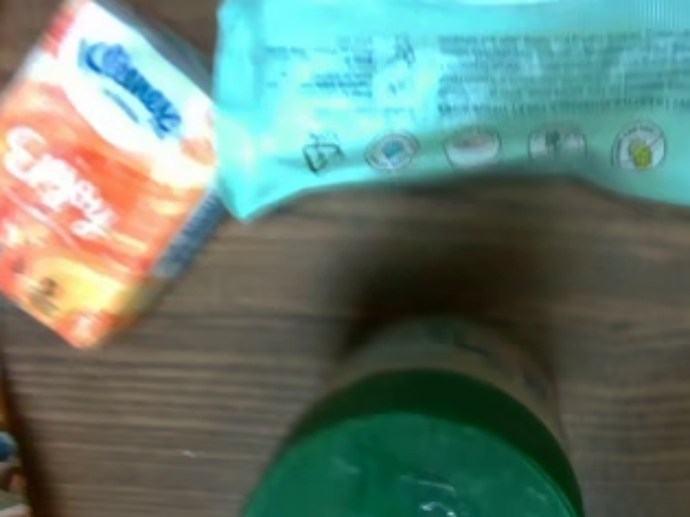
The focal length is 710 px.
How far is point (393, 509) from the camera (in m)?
0.11
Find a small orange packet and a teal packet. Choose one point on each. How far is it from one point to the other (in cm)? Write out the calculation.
Small orange packet: at (75, 211), depth ≈ 17.5 cm
Teal packet: at (445, 51), depth ≈ 16.2 cm
Offset across the image ≈ 9.8 cm
Depth offset = 17.5 − 16.2 = 1.3 cm
Total distance = √(offset across the image² + depth offset²) = √(9.8² + 1.3²) = 9.9 cm
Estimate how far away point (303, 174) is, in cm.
16.7
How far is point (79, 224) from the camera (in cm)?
17.6
